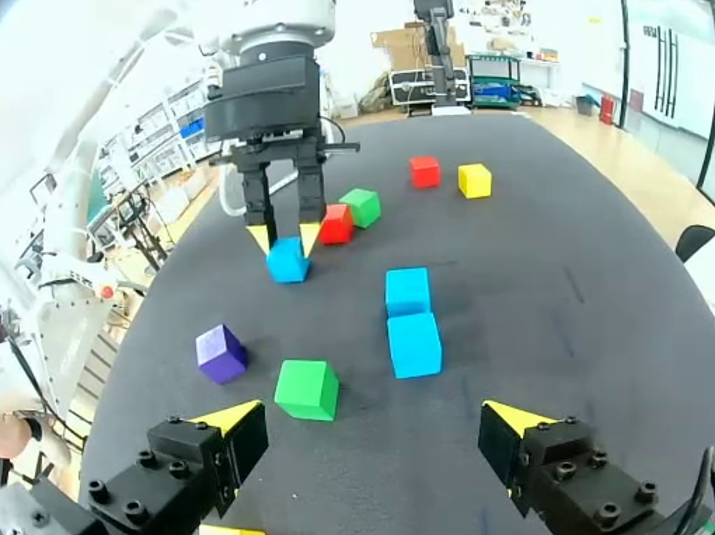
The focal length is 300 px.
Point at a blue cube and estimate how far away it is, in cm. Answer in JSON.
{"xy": [417, 350], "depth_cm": 17.2}
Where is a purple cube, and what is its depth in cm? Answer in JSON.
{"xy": [220, 350], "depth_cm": 19.1}
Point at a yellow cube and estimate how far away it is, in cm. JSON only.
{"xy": [475, 179], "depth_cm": 30.2}
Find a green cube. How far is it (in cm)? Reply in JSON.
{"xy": [363, 200], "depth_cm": 29.4}
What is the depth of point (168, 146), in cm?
309.2
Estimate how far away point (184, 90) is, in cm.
262.2
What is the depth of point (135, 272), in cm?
187.0
